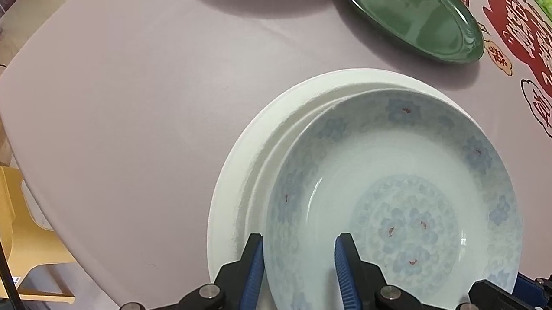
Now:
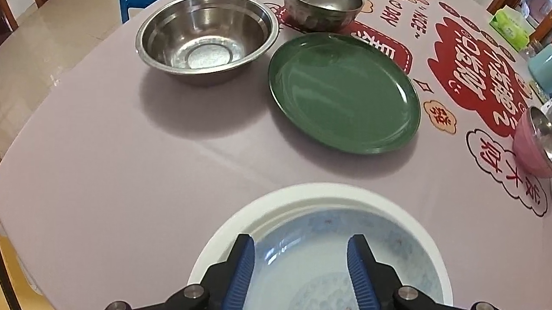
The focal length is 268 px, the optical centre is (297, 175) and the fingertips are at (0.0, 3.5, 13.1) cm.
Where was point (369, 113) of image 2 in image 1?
[436, 28]
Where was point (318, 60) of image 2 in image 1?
out of view
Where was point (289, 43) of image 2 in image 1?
out of view
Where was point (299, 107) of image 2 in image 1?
[367, 5]
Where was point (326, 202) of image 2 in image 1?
[402, 91]
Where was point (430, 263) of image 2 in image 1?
[508, 182]
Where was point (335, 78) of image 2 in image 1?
out of view
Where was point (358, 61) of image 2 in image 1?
out of view
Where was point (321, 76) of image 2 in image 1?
out of view
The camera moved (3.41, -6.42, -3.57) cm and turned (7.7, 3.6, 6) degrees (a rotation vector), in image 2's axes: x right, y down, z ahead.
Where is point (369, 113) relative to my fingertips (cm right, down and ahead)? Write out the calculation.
In image 1: (436, 28)
Lens distortion: too large to triangulate
Depth ≈ 28.0 cm
Right of the camera ≈ 7.8 cm
Down from the camera ≈ -6.8 cm
From the fingertips = (right, down, depth) − fingertips = (7.8, -6.8, 28.0) − (0.0, 3.5, 13.1) = (7.8, -10.3, 14.9) cm
Between the fingers? no
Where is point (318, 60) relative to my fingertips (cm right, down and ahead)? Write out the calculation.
In image 1: out of view, so can't triangulate
Depth ≈ 29.7 cm
Right of the camera ≈ 2.5 cm
Down from the camera ≈ -13.8 cm
From the fingertips = (right, down, depth) − fingertips = (2.5, -13.8, 29.7) − (0.0, 3.5, 13.1) = (2.5, -17.3, 16.6) cm
Between the fingers? no
